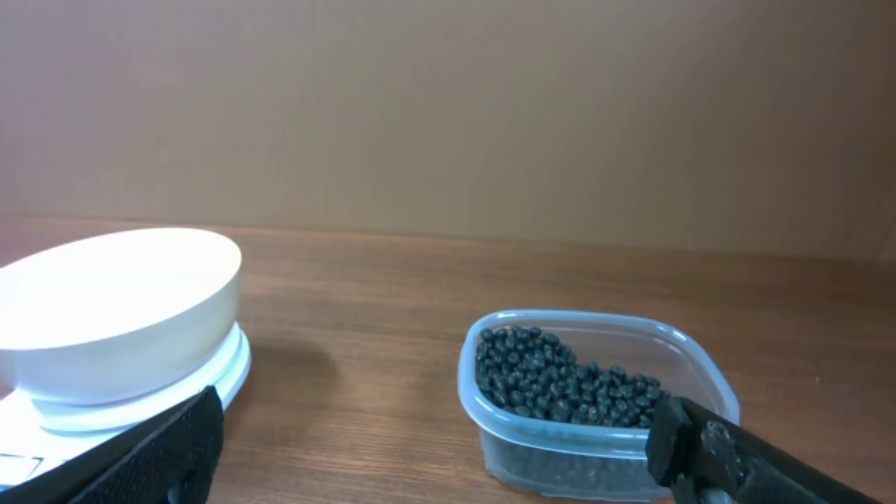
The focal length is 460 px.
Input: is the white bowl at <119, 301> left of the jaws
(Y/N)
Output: Y.
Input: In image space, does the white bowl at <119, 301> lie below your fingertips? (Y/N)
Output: N.
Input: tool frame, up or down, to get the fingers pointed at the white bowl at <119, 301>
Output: Down.
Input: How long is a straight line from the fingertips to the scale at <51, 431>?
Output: Approx. 12.8 in.
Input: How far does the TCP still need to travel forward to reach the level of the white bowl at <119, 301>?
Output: Approx. 9.8 in.
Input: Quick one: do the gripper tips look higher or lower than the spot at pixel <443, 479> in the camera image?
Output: Higher.
